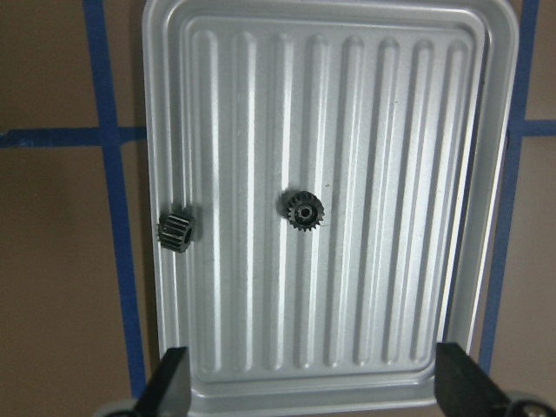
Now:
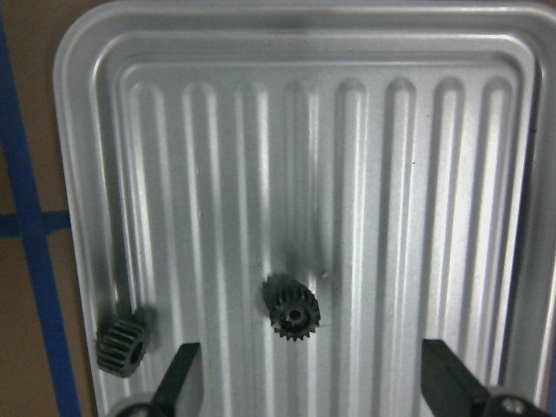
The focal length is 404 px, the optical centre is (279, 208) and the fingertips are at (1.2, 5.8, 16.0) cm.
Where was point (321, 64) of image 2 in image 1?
[332, 24]
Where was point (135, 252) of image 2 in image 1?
[188, 162]
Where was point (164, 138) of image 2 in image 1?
[216, 73]
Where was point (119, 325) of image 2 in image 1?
[174, 217]
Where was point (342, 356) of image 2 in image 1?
[337, 250]
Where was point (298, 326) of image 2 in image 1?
[307, 221]
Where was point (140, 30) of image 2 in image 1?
out of view
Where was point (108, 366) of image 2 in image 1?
[168, 245]
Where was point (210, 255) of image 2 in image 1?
[244, 166]
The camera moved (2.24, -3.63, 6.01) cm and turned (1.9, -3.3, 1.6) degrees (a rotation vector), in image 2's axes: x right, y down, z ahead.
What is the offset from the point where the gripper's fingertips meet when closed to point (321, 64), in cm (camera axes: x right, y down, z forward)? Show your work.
In image 1: (332, 24)
Lens distortion: small
With the camera's turn undone = (332, 24) rotated by (-1.9, 3.3, -1.6) degrees = (350, 37)
Shift in x = 350 - 321 = 29 px
Pixels from centre = 350 - 279 = 71 px
Depth = (focal length * move right - pixels from centre * move ahead) / shift = (404 * 2.24 - 71 * 6.01) / 29 = (904.96 - 426.71) / 29 = 478.25 / 29 = 16.5 cm
Right of the camera = (x - centre x) * depth / focal length = (321 - 279) * 16.5 / 404 = 1.7 cm
Down from the camera = (y - centre y) * depth / focal length = (64 - 208) * 16.5 / 404 = -5.9 cm
Offset = (right, down, depth) - fingertips = (1.7, -5.9, 16.5) - (1.2, 5.8, 16.0) = (0.5, -11.7, 0.5) cm
Between the fingers? no
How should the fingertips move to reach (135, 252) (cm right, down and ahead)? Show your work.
In image 1: (188, 162)
Lens distortion: small
With the camera's turn undone = (188, 162) rotated by (-1.9, 3.3, -1.6) degrees = (211, 178)
Shift in x = 211 - 135 = 76 px
Pixels from centre = 211 - 279 = -68 px
Depth = (focal length * move right - pixels from centre * move ahead) / shift = (404 * 2.24 - (-68) * 6.01) / 76 = (904.96 - (-408.68)) / 76 = 1313.64 / 76 = 17.3 cm
Right of the camera = (x - centre x) * depth / focal length = (135 - 279) * 17.3 / 404 = -6.2 cm
Down from the camera = (y - centre y) * depth / focal length = (252 - 208) * 17.3 / 404 = 1.9 cm
Offset = (right, down, depth) - fingertips = (-6.2, 1.9, 17.3) - (1.2, 5.8, 16.0) = (-7.4, -3.9, 1.3) cm
Between the fingers? no
